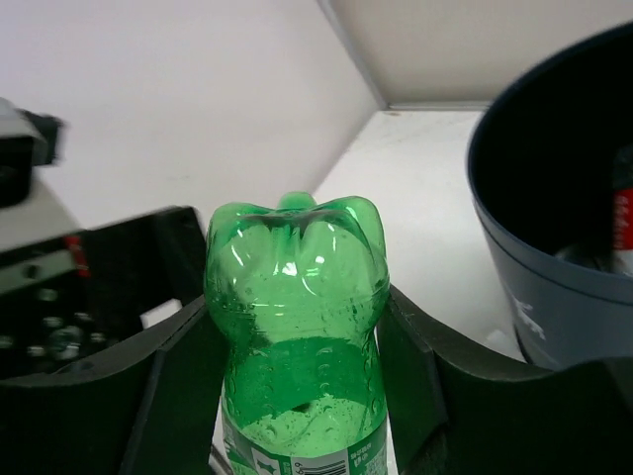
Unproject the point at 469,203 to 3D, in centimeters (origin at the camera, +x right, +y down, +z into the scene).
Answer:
(22.6, -5.5, 58.4)

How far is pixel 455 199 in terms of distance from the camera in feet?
1.973

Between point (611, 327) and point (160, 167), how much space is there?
0.607 m

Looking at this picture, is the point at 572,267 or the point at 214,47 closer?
the point at 572,267

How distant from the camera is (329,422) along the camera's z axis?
11.6 cm

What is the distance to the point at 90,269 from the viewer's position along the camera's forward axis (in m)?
0.179

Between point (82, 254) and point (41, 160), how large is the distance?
0.044 meters

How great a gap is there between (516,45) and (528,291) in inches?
21.01

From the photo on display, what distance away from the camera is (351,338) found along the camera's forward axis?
0.116m

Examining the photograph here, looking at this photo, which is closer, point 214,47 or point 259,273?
point 259,273

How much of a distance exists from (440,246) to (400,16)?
44.6cm

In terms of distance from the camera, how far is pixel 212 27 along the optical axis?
2.083 ft

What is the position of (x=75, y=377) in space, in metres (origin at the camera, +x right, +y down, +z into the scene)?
(-0.040, 0.023, 0.064)

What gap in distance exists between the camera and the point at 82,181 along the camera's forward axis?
0.559m

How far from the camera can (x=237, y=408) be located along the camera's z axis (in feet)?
0.399

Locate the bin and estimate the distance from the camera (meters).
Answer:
(554, 276), 0.214 meters

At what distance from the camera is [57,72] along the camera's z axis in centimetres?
51.7
